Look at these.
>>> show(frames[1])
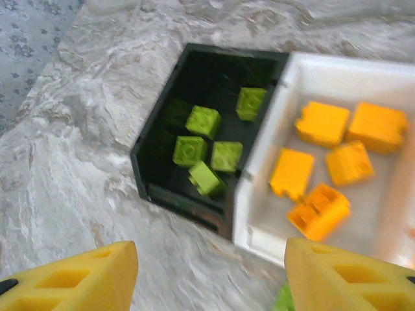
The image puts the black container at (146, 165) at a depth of 0.272 metres.
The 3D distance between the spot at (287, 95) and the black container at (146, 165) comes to 0.158 metres.
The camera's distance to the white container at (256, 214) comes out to 0.239 metres.
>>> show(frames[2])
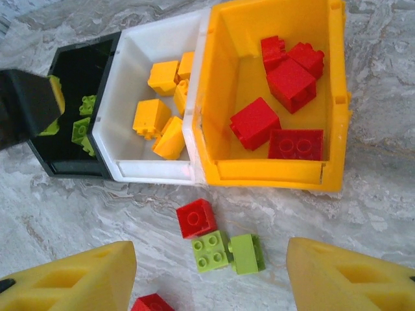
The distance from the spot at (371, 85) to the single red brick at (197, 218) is 0.220 metres.
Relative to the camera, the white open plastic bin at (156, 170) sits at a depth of 0.271 metres.
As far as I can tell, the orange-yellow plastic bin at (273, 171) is 0.221 metres from the camera.
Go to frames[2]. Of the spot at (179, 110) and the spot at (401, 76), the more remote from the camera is the spot at (179, 110).
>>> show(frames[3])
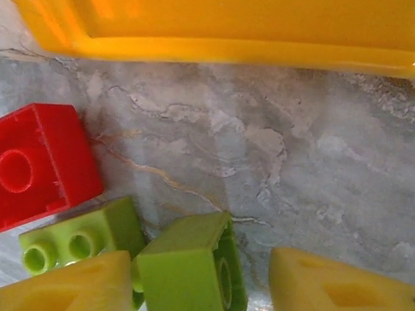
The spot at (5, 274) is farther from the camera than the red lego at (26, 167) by 0.030 metres.
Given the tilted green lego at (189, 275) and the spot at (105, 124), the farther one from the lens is the spot at (105, 124).
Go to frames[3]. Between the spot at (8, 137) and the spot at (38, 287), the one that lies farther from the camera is the spot at (8, 137).
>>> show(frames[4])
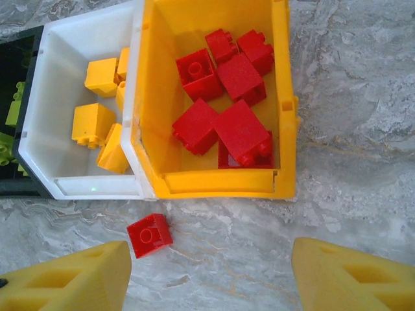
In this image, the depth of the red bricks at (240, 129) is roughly 0.194 metres.
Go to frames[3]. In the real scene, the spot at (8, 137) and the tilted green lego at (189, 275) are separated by 0.067 metres, point to point.
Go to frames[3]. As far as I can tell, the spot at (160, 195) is 0.112 metres from the camera.
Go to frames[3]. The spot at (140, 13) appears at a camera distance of 0.067 metres.
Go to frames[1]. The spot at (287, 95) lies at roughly 0.220 metres from the camera.
